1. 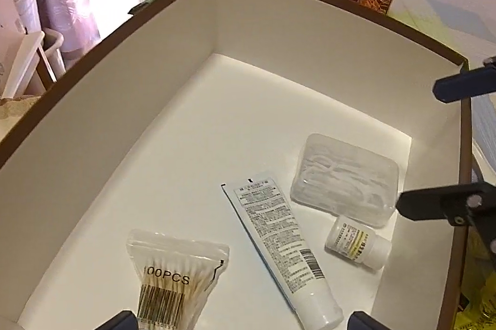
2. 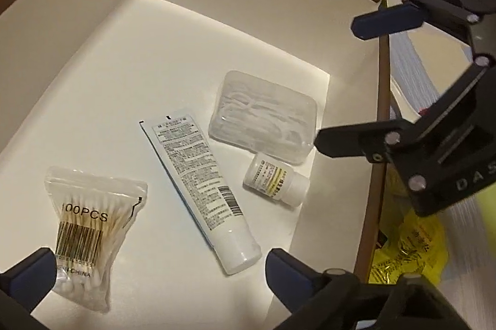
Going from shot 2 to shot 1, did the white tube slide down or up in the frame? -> down
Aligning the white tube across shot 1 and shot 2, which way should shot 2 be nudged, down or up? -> down
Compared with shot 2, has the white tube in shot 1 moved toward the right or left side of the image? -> right
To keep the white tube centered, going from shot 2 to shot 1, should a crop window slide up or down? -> down
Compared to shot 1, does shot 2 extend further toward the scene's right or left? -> right
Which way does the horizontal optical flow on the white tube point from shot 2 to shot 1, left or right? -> right
